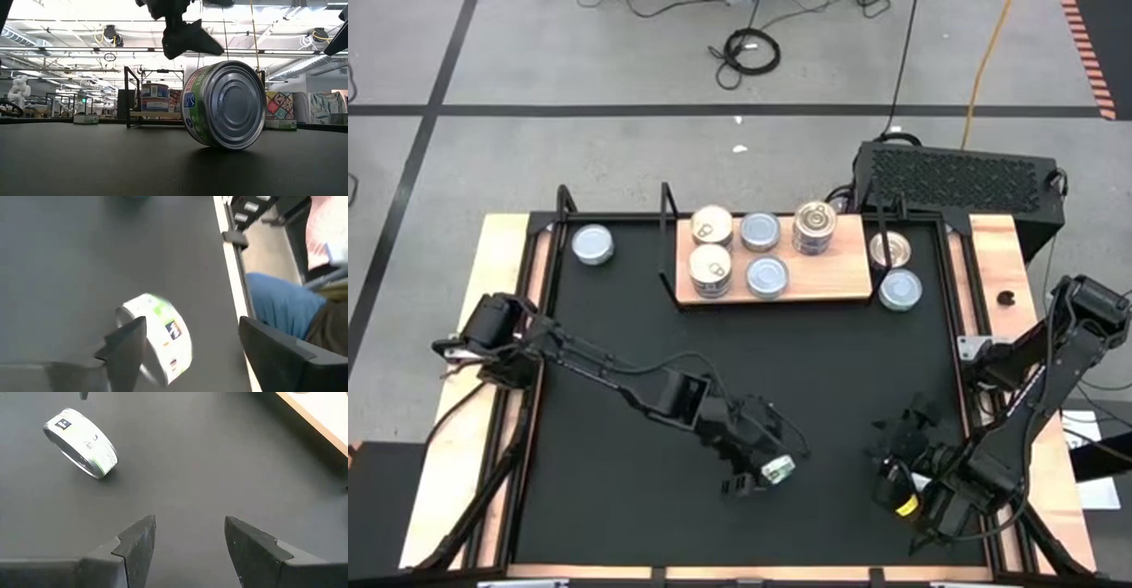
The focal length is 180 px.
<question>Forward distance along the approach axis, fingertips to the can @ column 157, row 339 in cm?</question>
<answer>Roughly 1.4 centimetres ahead of the tips.</answer>
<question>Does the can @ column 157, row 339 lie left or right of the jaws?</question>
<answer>Pretty sure it's left.</answer>
